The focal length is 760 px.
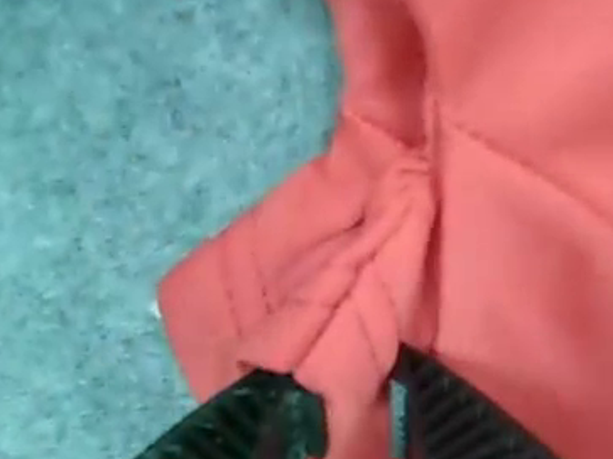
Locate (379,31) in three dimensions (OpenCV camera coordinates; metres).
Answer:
(0.010, -0.028, 0.111)

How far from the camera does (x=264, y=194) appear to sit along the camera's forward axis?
0.124m

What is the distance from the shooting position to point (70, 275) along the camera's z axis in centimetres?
13.0

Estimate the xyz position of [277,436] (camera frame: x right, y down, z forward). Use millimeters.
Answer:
(-4, 32, 116)

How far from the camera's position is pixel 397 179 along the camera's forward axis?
0.381ft

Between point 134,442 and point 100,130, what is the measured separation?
0.058 metres

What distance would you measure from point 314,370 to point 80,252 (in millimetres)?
43

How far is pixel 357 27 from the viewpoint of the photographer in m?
0.112

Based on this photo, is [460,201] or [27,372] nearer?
[460,201]

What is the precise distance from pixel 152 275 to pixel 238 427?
0.033 m

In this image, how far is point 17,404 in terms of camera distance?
0.457 feet

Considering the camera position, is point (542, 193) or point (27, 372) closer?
point (542, 193)

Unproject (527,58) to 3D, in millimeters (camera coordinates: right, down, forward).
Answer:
(32, -25, 111)

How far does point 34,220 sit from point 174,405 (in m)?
0.040

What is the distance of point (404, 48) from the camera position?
112 millimetres

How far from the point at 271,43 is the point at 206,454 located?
0.060m

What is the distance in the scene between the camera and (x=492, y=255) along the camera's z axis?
0.120m

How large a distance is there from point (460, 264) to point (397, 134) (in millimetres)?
23

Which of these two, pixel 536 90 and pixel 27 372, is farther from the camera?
pixel 27 372

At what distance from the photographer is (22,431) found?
0.142 metres

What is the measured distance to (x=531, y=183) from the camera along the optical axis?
115mm
